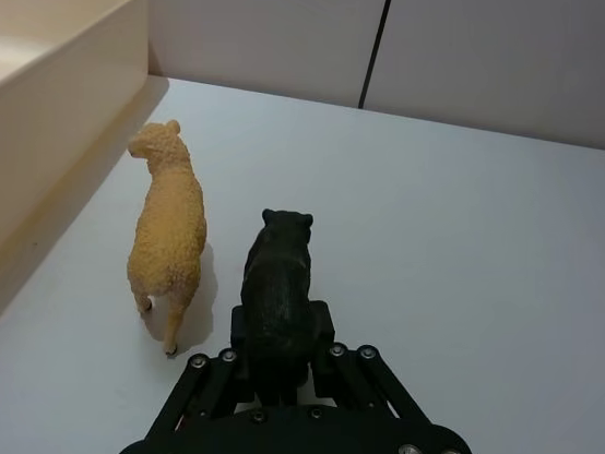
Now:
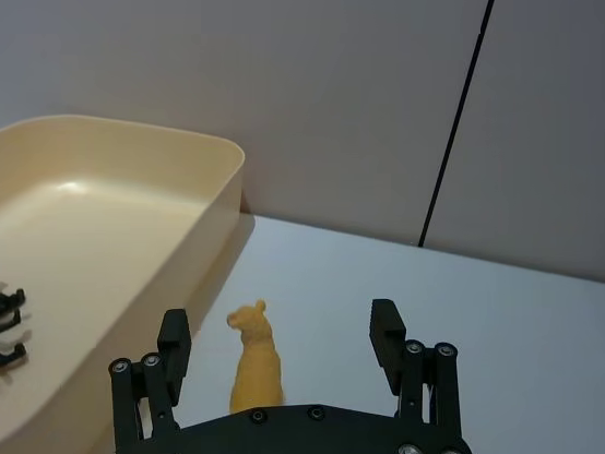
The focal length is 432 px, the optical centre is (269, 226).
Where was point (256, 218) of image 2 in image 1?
[170, 81]
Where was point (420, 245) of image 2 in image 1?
[360, 106]
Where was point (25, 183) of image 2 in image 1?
out of view
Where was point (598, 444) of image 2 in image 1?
[552, 280]
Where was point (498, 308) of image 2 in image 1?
[445, 165]
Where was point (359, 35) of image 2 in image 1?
out of view
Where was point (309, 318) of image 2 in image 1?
[237, 176]
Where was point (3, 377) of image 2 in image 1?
out of view
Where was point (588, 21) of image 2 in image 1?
out of view
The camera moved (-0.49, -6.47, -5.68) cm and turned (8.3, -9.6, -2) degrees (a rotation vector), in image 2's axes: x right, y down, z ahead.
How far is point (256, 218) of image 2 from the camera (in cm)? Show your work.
In image 1: (170, 81)
Lens distortion: small
With the camera's turn undone = (170, 81) rotated by (-8.3, 9.6, 2) degrees = (250, 148)
Shift in y = 148 - 218 = -70 px
Pixels from centre = 148 - 226 = -78 px
Depth = (focal length * move down - pixels from centre * move ahead) / shift = (432 * (-6.47) - (-78) * (-5.68)) / (-70) = (-2795.04 - 443.04) / (-70) = -3238.08 / (-70) = 46.3 cm
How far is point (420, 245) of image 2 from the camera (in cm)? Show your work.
In image 1: (360, 106)
Lens distortion: small
With the camera's turn undone = (360, 106) rotated by (-8.3, 9.6, 2) degrees = (439, 172)
Shift in y = 172 - 245 = -73 px
Pixels from centre = 172 - 226 = -54 px
Depth = (focal length * move down - pixels from centre * move ahead) / shift = (432 * (-6.47) - (-54) * (-5.68)) / (-73) = (-2795.04 - 306.72) / (-73) = -3101.76 / (-73) = 42.5 cm
